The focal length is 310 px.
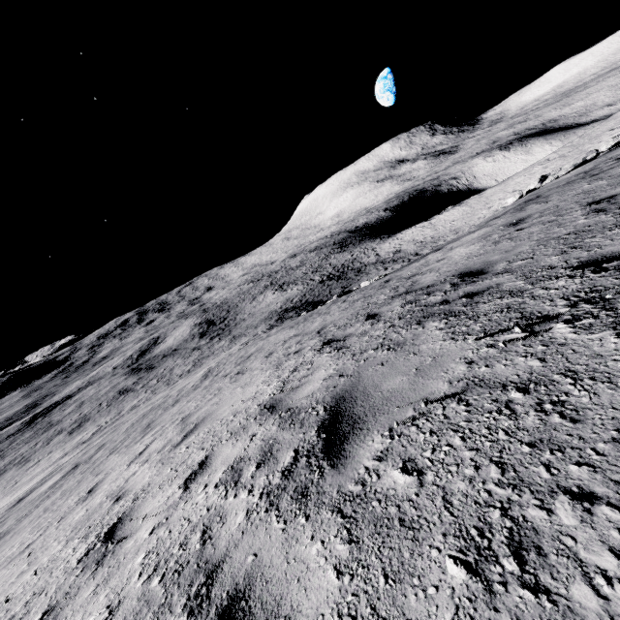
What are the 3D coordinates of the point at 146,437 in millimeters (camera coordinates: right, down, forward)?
(-4385, 3422, 8328)

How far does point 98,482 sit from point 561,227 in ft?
34.2

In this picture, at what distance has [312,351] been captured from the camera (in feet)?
20.6

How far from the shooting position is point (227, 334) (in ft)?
163

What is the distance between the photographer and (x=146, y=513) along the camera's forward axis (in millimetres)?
3264

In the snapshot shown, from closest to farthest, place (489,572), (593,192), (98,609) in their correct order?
(489,572) → (98,609) → (593,192)

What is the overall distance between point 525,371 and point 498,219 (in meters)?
10.7

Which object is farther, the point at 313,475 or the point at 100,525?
the point at 100,525

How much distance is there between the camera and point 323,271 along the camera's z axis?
2579 inches

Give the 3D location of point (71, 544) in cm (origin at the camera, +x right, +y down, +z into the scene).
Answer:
(-301, 296, 390)

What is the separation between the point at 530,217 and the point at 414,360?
708 cm

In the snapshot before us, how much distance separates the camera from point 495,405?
187 cm

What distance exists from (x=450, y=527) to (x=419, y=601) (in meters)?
0.31

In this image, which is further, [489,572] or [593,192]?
[593,192]

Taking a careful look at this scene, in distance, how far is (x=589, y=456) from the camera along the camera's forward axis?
1.29m

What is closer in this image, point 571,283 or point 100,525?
point 571,283

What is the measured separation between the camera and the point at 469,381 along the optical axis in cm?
226

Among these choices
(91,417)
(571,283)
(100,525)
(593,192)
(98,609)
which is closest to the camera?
(98,609)

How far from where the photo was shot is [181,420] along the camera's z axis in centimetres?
746

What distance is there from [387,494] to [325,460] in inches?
26.9

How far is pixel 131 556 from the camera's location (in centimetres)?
258

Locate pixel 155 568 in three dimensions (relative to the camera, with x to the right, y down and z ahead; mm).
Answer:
(-1098, 1835, 2203)

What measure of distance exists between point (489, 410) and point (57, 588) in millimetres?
4050
